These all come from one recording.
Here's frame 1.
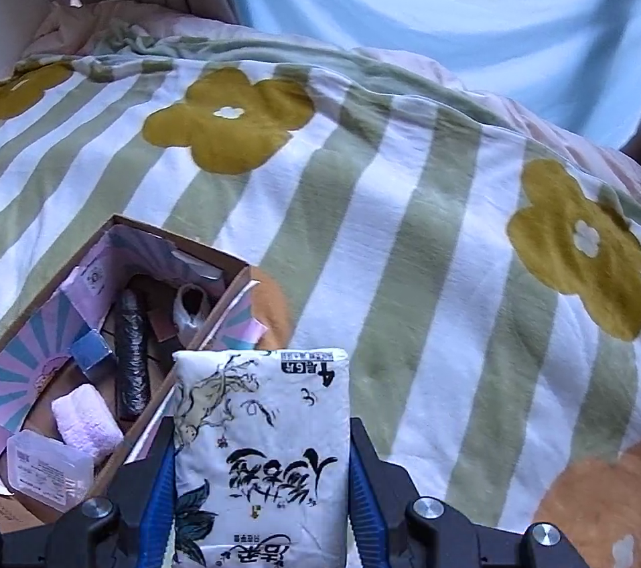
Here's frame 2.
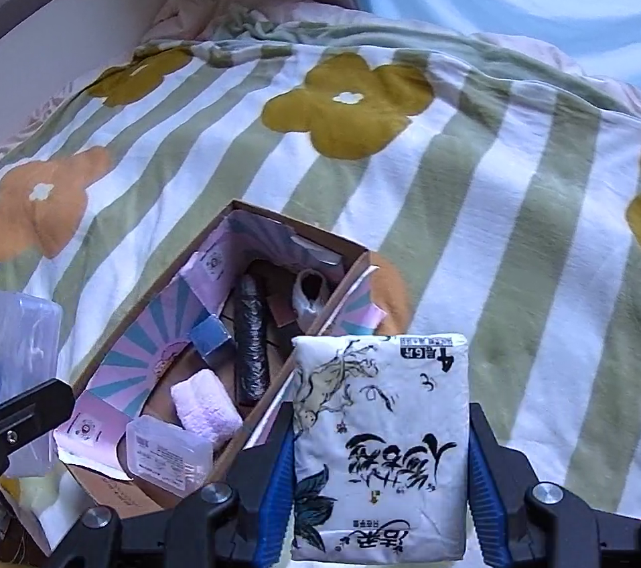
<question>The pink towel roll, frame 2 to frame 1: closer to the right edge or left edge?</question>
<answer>Left edge</answer>
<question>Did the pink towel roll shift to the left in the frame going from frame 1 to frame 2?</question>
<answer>No</answer>
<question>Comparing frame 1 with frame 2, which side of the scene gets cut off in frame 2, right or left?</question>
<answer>Right</answer>
